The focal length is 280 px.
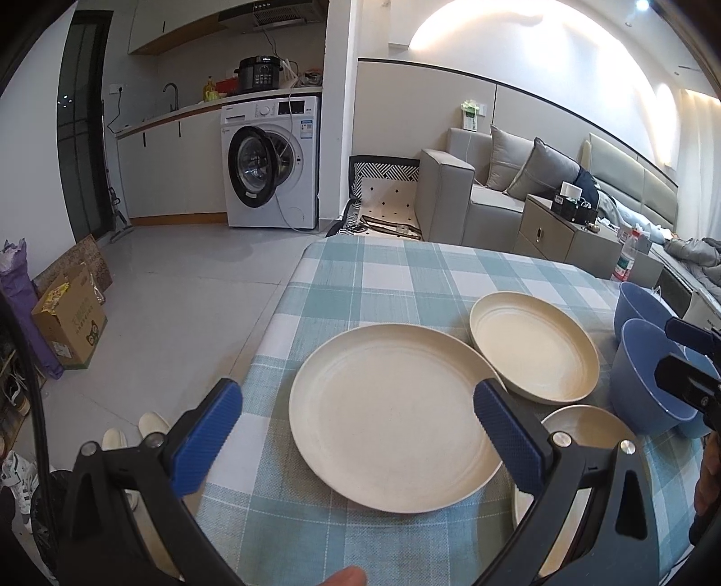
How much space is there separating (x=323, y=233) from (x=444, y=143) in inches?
45.14

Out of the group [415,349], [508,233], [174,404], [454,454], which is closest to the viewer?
[454,454]

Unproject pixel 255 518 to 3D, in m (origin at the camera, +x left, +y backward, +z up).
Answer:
(0.076, -0.146, -0.163)

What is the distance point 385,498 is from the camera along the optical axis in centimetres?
16.9

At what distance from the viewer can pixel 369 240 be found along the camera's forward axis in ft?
1.777

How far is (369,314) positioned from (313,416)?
166 mm

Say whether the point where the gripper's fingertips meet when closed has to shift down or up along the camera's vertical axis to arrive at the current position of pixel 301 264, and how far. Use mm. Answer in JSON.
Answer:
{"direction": "up", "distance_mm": 92}

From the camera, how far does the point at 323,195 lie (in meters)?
1.599

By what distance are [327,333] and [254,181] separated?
1461 millimetres

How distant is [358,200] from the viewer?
2.090 m

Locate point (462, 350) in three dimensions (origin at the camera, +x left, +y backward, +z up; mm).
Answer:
(-110, -273, -54)

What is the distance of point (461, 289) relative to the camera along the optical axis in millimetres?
415

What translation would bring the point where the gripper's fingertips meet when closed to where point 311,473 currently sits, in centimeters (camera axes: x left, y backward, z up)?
(3.7, -5.4, -10.3)

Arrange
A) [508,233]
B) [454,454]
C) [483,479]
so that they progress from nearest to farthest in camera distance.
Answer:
[483,479] < [454,454] < [508,233]

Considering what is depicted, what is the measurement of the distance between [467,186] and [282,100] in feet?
3.659

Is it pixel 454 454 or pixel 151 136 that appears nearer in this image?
pixel 454 454

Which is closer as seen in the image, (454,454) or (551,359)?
(454,454)

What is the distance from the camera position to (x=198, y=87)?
151.2cm

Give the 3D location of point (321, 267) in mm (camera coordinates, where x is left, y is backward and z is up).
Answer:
(59, -442, 52)

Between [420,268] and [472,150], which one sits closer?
[420,268]

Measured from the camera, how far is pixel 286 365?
0.275m

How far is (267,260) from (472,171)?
45.17 inches

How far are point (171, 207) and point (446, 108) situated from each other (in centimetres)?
223.9

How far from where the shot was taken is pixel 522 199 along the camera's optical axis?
146.8cm

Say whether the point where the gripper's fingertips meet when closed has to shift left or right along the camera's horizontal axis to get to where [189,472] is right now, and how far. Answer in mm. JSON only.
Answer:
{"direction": "left", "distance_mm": 50}

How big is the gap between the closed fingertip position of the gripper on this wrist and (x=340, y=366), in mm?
139

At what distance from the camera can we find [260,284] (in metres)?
1.213
